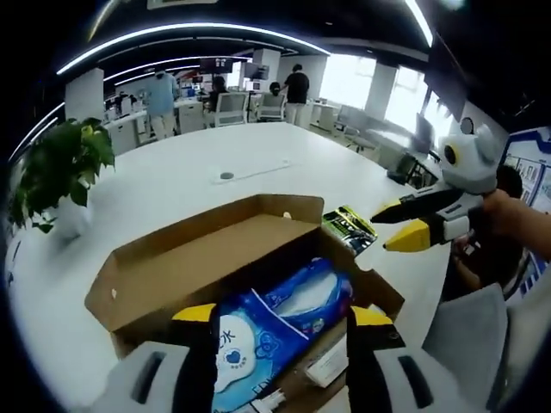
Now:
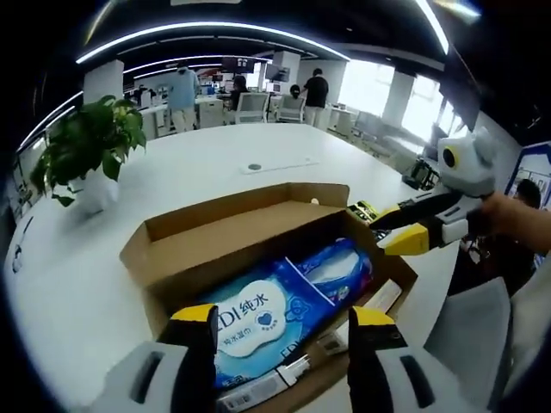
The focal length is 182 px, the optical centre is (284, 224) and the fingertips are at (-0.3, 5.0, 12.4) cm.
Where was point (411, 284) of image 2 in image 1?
[398, 310]
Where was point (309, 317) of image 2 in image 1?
[279, 355]
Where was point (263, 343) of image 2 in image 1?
[234, 381]
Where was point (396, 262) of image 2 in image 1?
[380, 285]
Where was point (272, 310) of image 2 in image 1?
[240, 347]
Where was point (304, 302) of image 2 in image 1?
[274, 337]
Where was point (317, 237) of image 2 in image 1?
[288, 260]
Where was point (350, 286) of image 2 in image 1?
[325, 318]
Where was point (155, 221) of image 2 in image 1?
[123, 250]
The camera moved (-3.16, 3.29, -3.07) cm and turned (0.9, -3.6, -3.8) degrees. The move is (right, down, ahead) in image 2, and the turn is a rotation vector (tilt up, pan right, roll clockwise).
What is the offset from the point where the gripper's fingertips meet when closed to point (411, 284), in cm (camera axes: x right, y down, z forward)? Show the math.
Same point in image 1: (398, 310)
Lens distortion: too large to triangulate
Depth ≈ 18.6 cm
Right of the camera ≈ 16.8 cm
Down from the camera ≈ 7.9 cm
Offset = (right, down, depth) − fingertips = (16.8, 7.9, 18.6) − (-0.3, 5.0, 12.4) = (17.1, 2.9, 6.2) cm
Would closing now pinch that exact spot? no
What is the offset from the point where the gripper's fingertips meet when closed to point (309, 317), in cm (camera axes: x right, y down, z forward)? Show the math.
Same point in image 1: (279, 355)
Lens distortion: too large to triangulate
Depth ≈ 18.2 cm
Right of the camera ≈ 2.8 cm
Down from the camera ≈ 10.4 cm
Offset = (right, down, depth) − fingertips = (2.8, 10.4, 18.2) − (-0.3, 5.0, 12.4) = (3.1, 5.4, 5.8) cm
Would closing now pinch that exact spot? no
